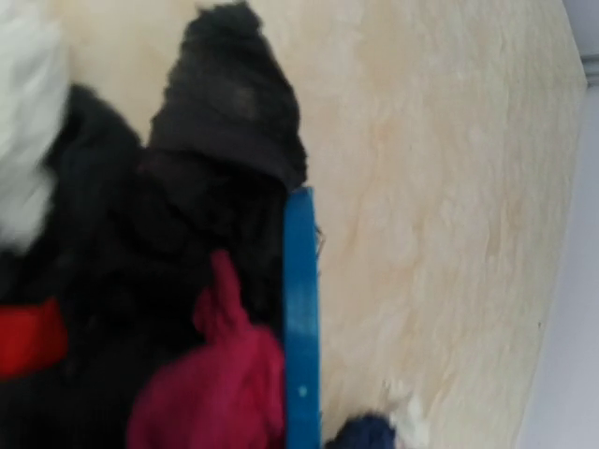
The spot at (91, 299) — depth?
The depth is 11 centimeters.
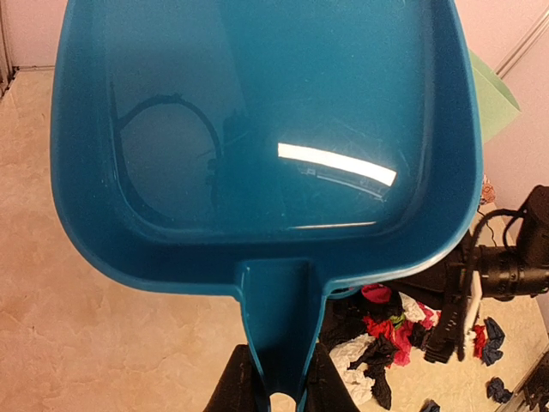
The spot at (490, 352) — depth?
The depth is 39 centimeters.
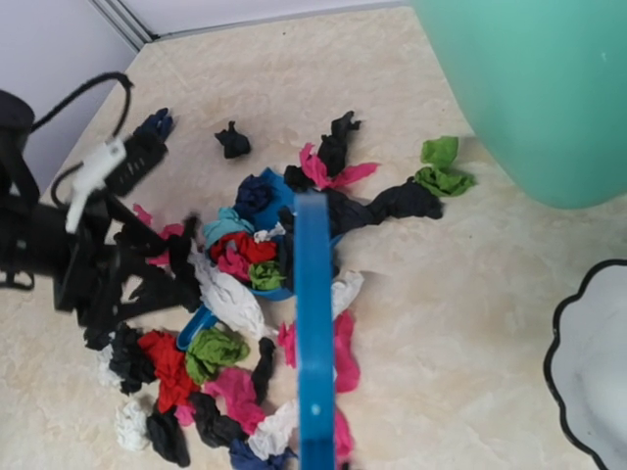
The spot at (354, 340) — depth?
The depth is 37 centimeters.
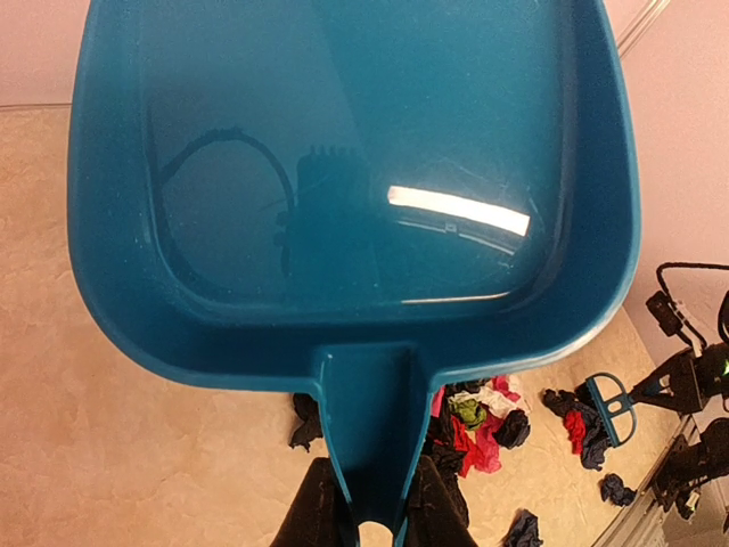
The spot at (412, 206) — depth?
The depth is 9 centimeters.
